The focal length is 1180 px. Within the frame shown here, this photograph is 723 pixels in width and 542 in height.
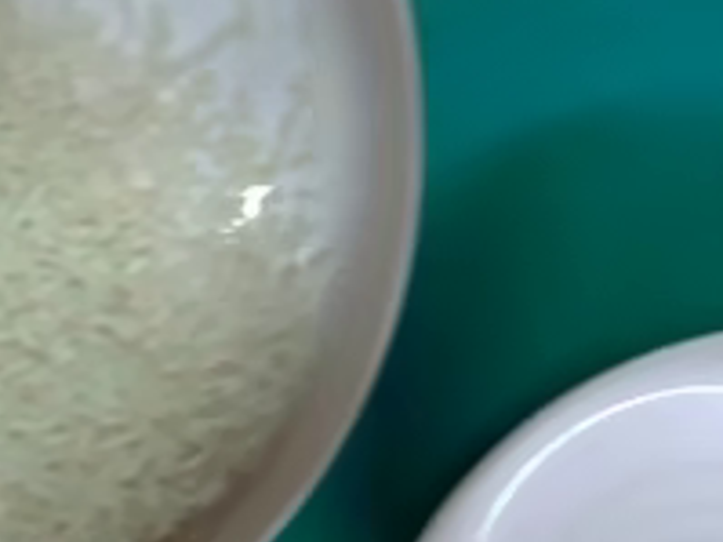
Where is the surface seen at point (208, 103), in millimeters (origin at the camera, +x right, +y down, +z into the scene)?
(-25, -27, 198)

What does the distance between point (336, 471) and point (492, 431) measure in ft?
0.09

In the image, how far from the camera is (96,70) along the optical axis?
19.8cm

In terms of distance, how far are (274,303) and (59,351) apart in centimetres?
3.6

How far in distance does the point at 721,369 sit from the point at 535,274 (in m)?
0.04

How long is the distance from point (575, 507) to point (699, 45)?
0.08 meters

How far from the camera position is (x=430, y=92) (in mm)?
198

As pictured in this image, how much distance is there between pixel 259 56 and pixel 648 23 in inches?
2.52

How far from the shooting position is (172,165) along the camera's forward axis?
199 millimetres

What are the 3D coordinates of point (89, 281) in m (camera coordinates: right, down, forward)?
(-0.045, 0.002, 0.198)

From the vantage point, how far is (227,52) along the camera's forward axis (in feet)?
0.65

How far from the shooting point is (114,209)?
200mm

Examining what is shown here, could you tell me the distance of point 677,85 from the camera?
0.20m

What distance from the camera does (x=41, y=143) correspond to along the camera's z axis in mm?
199

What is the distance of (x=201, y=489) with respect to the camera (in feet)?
0.65

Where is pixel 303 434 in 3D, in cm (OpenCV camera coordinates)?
(-0.9, 2.7, 19.1)

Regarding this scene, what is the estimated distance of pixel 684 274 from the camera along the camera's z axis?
0.653ft
